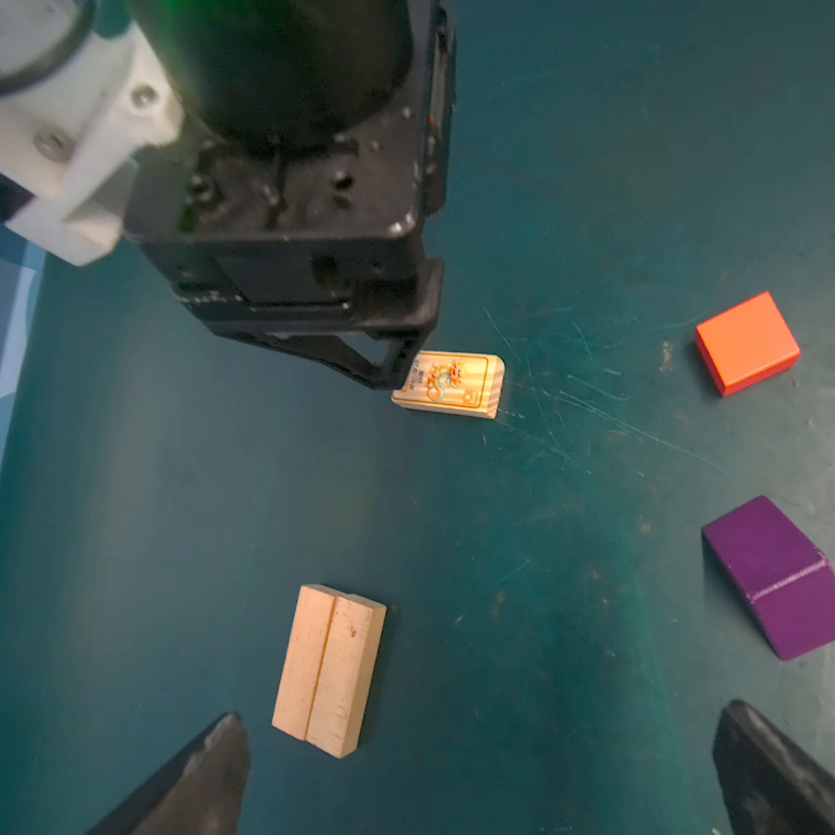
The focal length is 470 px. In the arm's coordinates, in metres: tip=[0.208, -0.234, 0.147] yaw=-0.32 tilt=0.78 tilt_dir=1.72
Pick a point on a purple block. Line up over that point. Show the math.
Purple block: at (781, 572)
Spot straight below the gripper: (592, 637)
Offset right in the image ≈ 0.075 m
Offset up in the image ≈ 0.027 m
Image right, in the arm's axes = (cos(yaw), sin(yaw)) = (cos(-0.32), sin(-0.32)) = (0.949, -0.315)
Image up, in the arm's axes = (-sin(yaw), cos(yaw)) = (0.315, 0.949)
Move = offset right * image right + offset up * image up = 0.075 * (0.949, -0.315) + 0.027 * (0.315, 0.949) = (0.080, 0.002) m
Goal = tip + move = (0.208, -0.234) + (0.080, 0.002) = (0.288, -0.232) m
Length of the move = sqrt(0.080^2 + 0.002^2) = 0.080 m
Lined up to begin with (within 0.02 m)? 0.080 >= 0.02, so no
